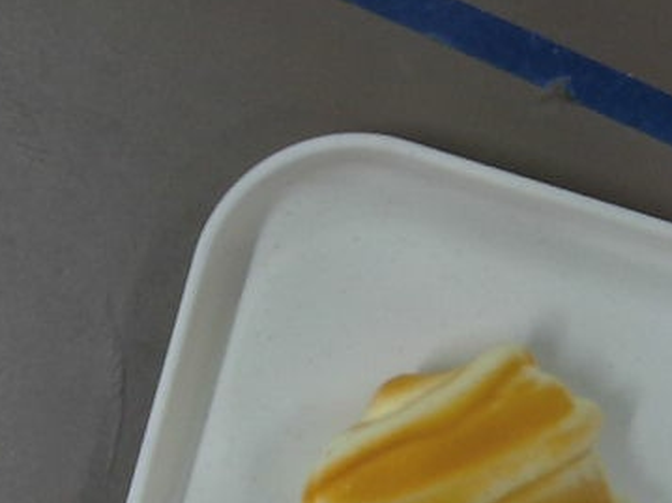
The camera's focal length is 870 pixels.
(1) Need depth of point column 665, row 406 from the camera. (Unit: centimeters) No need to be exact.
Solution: It's 19 cm away.
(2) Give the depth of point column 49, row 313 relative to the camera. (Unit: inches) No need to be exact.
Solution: Point column 49, row 313 sits about 8 in away.
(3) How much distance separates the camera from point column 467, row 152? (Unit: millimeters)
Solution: It's 192 mm away.
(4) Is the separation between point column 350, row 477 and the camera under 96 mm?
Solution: No.
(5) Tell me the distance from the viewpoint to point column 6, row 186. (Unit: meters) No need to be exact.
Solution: 0.19 m.
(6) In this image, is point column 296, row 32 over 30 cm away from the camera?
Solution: No.
